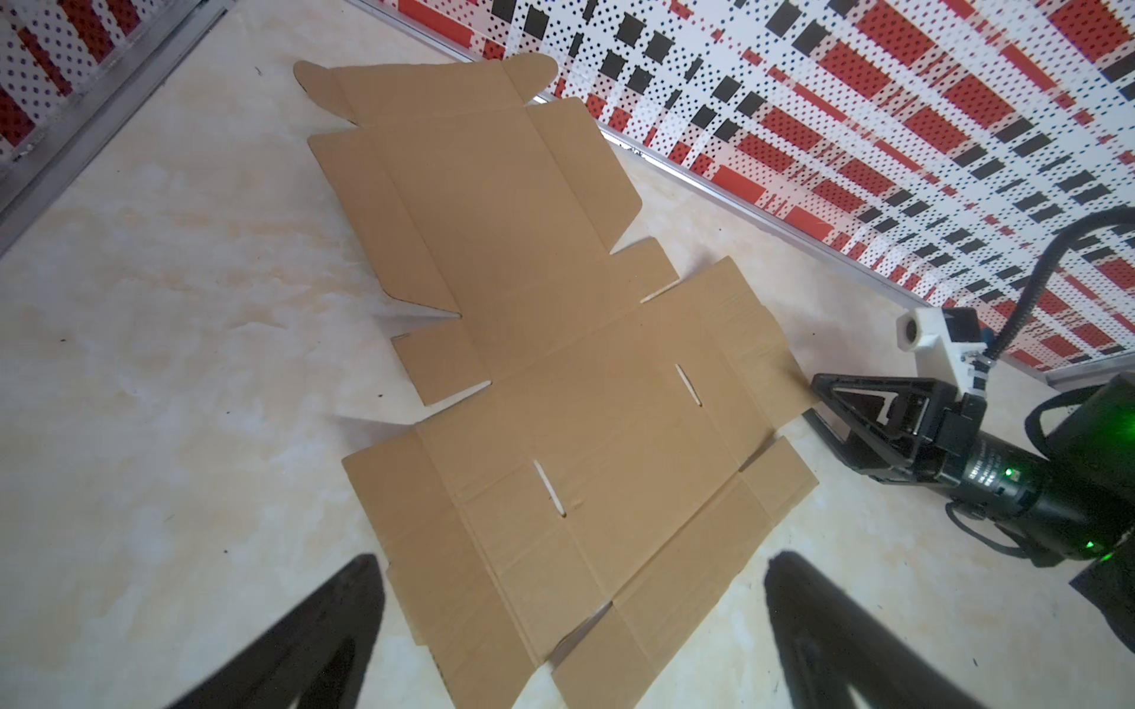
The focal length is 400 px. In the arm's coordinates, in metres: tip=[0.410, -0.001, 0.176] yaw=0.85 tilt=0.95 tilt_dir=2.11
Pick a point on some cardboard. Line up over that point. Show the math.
Cardboard: pixel (585, 493)
Where the gripper would land: (462, 560)
Offset right in the image ≈ 0.080 m
Offset up in the image ≈ 0.037 m
Image right, in the arm's axes = (cos(yaw), sin(yaw)) = (cos(0.85), sin(0.85)) = (0.660, 0.751)
Image up, in the arm's axes = (-sin(yaw), cos(yaw)) = (-0.751, 0.660)
Move = offset right * image right + offset up * image up = 0.080 * (0.660, 0.751) + 0.037 * (-0.751, 0.660) = (0.025, 0.085) m
Goal = tip + move = (0.410, -0.001) + (0.025, 0.085) = (0.435, 0.084) m
Distance to move = sqrt(0.025^2 + 0.085^2) = 0.089 m
Already lined up (within 0.02 m)? 0.089 >= 0.02, so no
